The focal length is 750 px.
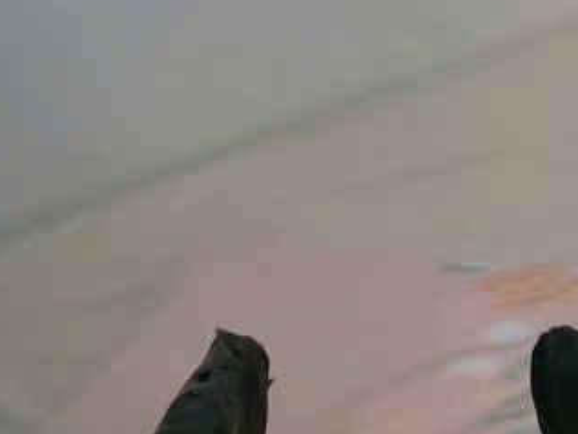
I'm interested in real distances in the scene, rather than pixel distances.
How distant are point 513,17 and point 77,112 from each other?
546 millimetres

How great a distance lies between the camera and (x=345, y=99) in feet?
3.074

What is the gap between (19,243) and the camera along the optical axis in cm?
87.7

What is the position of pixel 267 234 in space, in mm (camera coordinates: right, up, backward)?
(-21, -20, -773)

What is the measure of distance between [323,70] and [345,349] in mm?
597

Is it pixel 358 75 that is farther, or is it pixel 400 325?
pixel 358 75

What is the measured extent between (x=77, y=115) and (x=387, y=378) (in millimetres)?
621

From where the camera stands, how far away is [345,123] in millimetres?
906

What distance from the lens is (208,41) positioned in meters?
0.863

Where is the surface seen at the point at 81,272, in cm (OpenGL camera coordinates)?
(-22.1, -6.1, -80.2)

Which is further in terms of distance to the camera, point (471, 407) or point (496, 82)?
point (496, 82)

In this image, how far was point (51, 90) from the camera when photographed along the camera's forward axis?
843 millimetres

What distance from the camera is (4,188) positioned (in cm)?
87.3

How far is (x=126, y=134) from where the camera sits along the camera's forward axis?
2.894 ft

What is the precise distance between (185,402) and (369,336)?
0.293 metres

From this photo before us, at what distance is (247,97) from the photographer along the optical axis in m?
0.902

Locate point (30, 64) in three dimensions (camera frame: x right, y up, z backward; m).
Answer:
(-0.276, 0.161, -0.827)

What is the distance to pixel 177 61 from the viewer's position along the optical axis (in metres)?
0.862

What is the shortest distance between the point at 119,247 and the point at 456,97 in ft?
1.405

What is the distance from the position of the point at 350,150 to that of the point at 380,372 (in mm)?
532

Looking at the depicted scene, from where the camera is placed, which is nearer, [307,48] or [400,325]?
[400,325]
